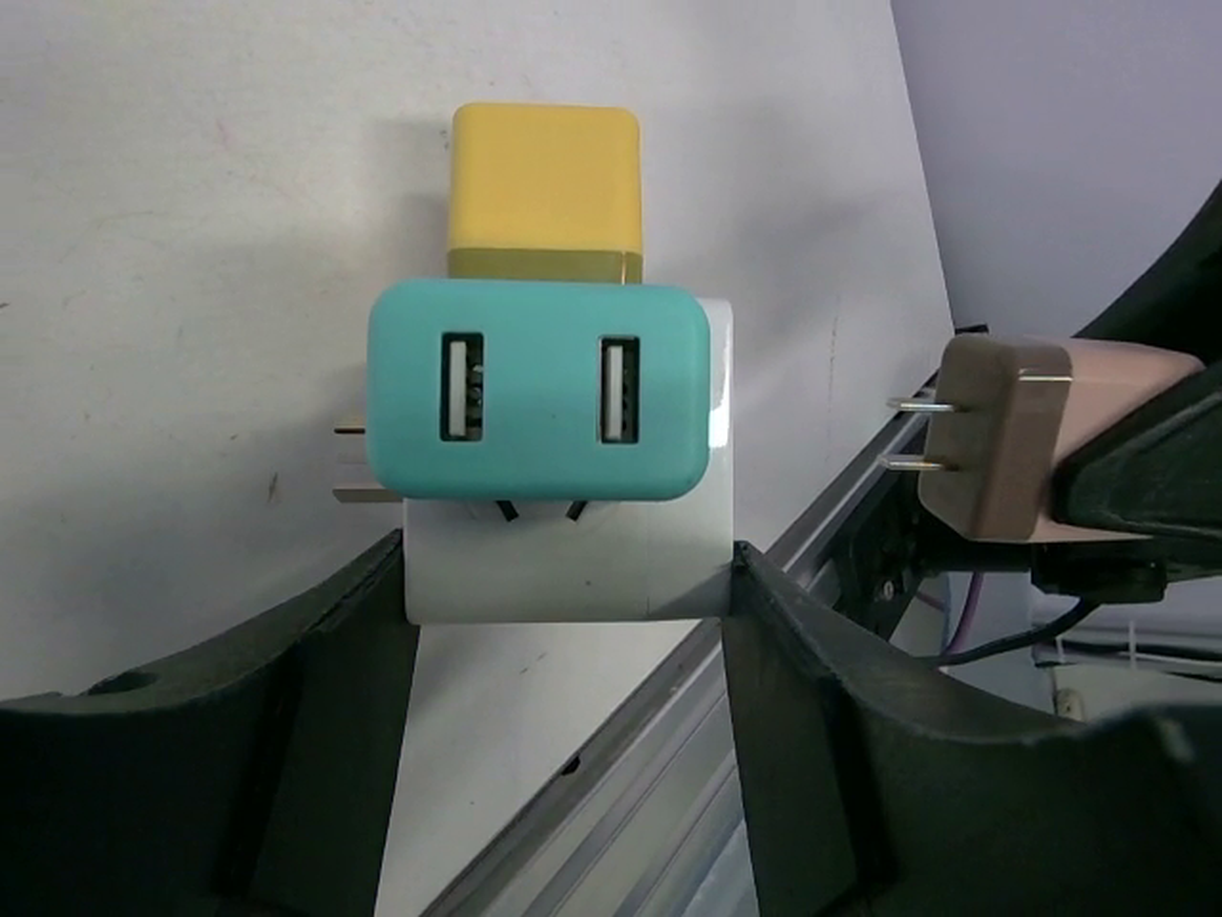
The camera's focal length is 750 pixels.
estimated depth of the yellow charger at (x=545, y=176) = 15.5 centimeters
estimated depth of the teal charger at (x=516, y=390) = 8.8 centimeters
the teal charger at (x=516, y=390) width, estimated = 2.6 centimeters
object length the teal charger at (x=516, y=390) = 4.1 centimeters
